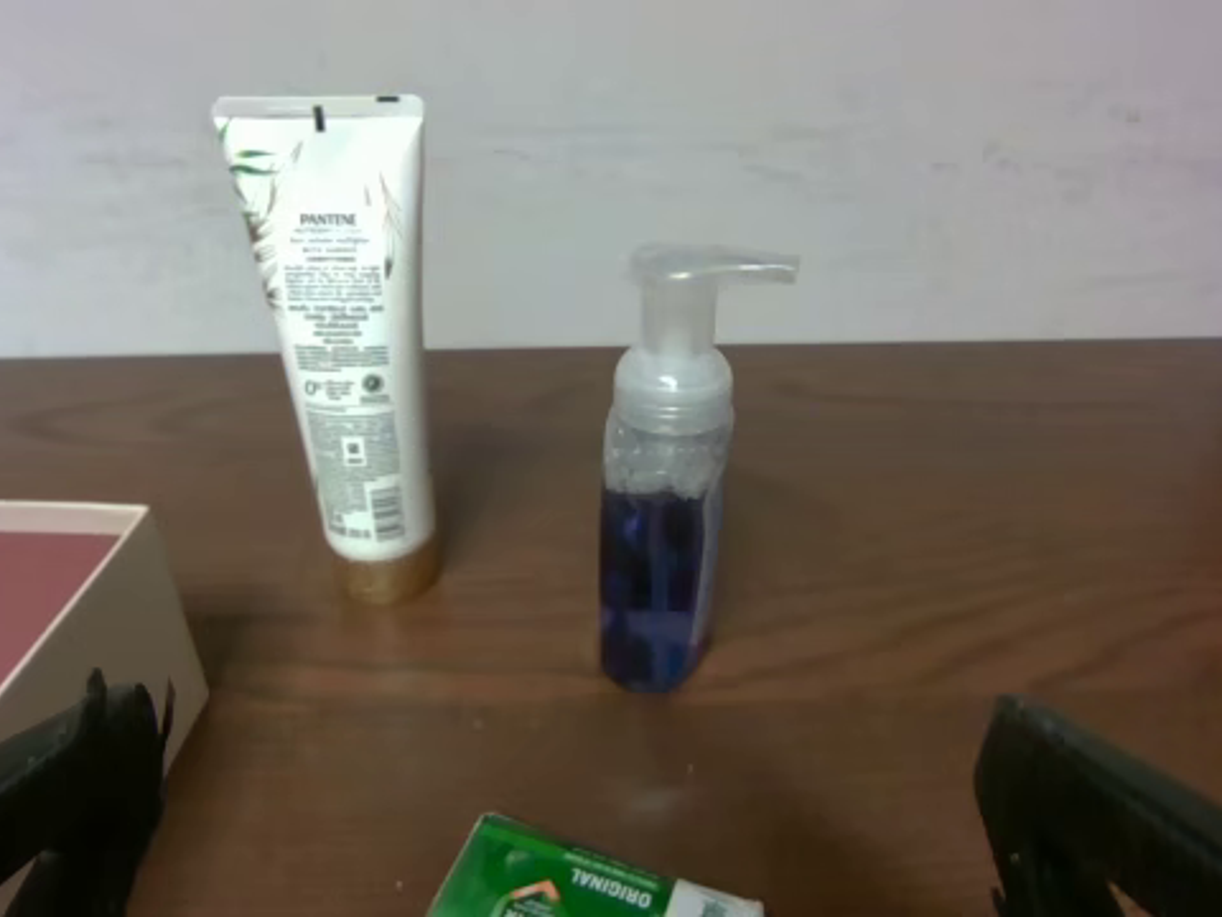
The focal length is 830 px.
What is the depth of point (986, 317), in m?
0.612
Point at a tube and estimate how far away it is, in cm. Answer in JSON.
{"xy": [324, 154], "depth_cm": 29.0}
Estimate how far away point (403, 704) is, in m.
0.322
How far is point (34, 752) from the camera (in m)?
0.077
